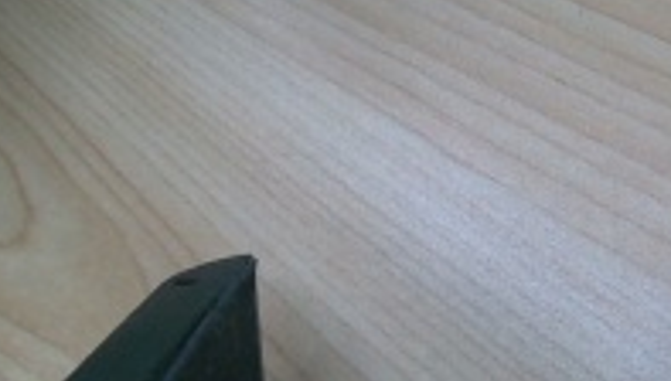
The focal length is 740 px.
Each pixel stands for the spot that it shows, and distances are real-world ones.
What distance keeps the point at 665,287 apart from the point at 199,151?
0.270 ft

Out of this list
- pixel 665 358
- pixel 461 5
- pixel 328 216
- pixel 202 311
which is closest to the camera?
pixel 202 311

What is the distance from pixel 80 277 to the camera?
124 mm

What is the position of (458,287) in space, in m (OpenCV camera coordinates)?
(0.019, 0.015, 0.114)

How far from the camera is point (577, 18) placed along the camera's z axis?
141 millimetres

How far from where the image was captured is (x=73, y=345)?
0.118 meters

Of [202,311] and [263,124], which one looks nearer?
[202,311]

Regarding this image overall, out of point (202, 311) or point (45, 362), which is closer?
point (202, 311)

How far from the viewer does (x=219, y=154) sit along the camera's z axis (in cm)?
13.5

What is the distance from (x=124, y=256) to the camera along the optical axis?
0.412ft

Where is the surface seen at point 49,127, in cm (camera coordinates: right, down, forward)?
(-5.1, -1.1, 14.4)

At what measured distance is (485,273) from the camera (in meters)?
0.114

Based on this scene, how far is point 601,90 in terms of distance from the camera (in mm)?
130

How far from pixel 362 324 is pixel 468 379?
0.018 m

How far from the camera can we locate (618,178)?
0.393ft

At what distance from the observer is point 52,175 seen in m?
0.137

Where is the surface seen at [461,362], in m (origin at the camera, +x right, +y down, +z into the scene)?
(0.019, 0.025, 0.107)

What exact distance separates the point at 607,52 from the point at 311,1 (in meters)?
0.059

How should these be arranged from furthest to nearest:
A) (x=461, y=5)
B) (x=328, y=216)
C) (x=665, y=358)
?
1. (x=461, y=5)
2. (x=328, y=216)
3. (x=665, y=358)

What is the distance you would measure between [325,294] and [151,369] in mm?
52

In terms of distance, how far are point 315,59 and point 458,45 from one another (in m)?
0.027

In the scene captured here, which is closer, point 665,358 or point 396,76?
point 665,358
